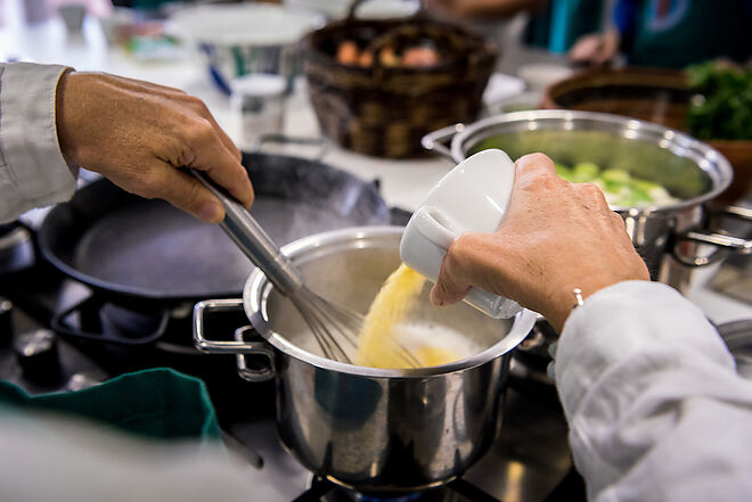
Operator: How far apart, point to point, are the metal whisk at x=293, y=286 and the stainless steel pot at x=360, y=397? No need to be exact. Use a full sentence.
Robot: The estimated distance from the stainless steel pot at x=360, y=397 to the metal whisk at x=293, y=286 is 12 centimetres.
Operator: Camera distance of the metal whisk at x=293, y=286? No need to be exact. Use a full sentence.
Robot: The metal whisk at x=293, y=286 appears at a camera distance of 68 centimetres.
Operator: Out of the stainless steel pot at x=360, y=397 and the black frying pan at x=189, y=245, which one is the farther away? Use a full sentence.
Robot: Out of the stainless steel pot at x=360, y=397 and the black frying pan at x=189, y=245, the one further from the camera is the black frying pan.
